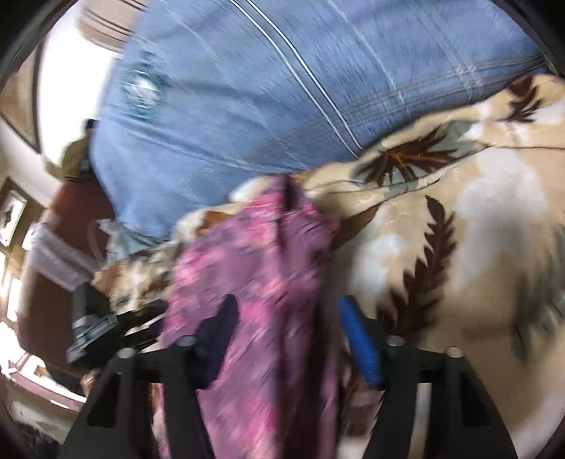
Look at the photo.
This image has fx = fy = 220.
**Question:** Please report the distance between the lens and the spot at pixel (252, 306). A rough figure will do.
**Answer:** approximately 135 mm

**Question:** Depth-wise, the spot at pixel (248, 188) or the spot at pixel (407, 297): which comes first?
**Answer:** the spot at pixel (407, 297)

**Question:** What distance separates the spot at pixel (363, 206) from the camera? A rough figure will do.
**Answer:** approximately 190 mm

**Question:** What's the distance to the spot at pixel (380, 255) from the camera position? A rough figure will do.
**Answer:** approximately 156 mm

